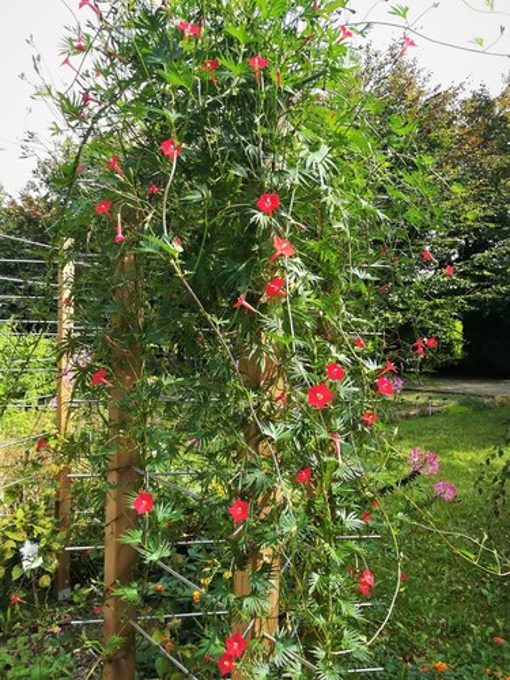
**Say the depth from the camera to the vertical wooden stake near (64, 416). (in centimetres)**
433 cm

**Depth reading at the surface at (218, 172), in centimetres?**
268 cm

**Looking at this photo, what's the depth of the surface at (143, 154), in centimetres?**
279 cm

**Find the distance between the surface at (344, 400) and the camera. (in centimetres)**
280 cm

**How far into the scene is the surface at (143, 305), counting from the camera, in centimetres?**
290 cm

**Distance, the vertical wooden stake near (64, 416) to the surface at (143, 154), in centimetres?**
182 cm

